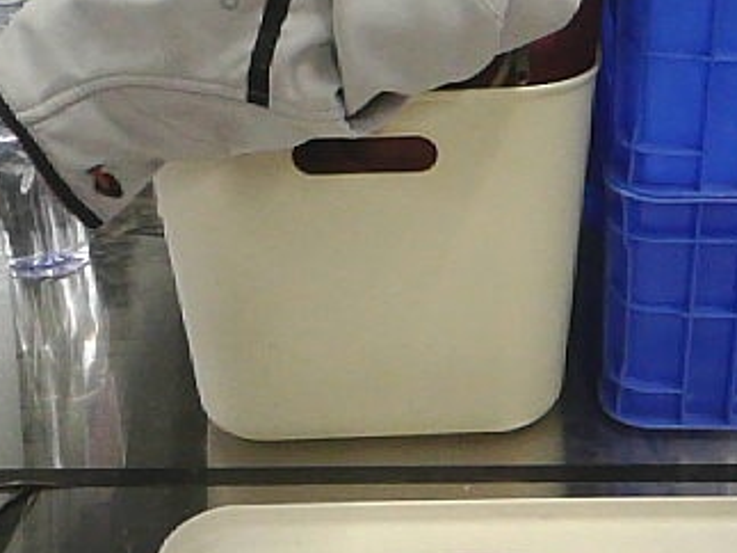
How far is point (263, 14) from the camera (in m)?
0.474
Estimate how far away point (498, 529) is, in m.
0.619
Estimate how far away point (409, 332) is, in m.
0.648
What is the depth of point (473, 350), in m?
0.659
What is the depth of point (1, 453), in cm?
68.9
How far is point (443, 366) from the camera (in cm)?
66.1
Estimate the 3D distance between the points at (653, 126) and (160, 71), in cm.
26.5
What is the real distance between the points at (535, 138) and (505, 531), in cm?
21.6
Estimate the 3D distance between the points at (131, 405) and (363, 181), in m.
0.256
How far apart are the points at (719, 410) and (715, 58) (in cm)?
22.7
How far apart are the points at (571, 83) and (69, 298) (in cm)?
46.9
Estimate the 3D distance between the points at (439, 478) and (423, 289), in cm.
13.4
